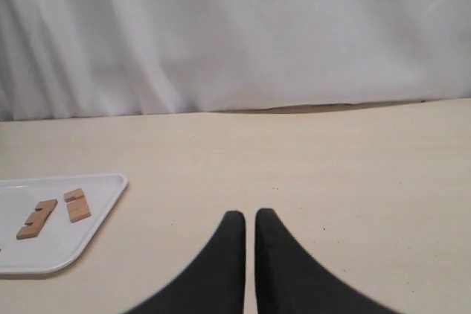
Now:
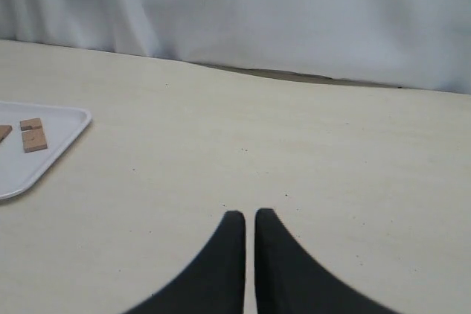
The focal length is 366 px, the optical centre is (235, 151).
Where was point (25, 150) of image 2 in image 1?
[71, 220]
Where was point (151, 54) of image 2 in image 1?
[175, 110]
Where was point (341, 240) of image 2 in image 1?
[387, 269]
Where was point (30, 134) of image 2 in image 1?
[74, 204]
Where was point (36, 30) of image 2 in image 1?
[69, 107]
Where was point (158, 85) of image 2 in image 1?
[185, 139]
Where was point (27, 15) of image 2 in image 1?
[60, 94]
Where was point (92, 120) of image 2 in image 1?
[129, 183]
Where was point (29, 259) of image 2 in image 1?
out of view
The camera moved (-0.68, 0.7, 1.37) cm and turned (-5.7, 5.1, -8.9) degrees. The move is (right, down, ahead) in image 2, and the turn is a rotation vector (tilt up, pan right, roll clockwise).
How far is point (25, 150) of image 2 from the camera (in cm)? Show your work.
Match in image 1: (71, 220)
Lens distortion: small
Corrected for the turn = (71, 220) rotated by (5.7, -5.1, 8.9) degrees = (26, 156)
Shift in y = 156 - 150 = 6 px, too small to triangulate
Depth ≈ 45.8 cm
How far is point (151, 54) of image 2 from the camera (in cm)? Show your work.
Match in image 1: (175, 110)
Lens distortion: small
Corrected for the turn = (175, 110) rotated by (5.7, -5.1, 8.9) degrees = (150, 60)
Shift in y = 60 - 54 = 6 px, too small to triangulate
Depth ≈ 74.6 cm
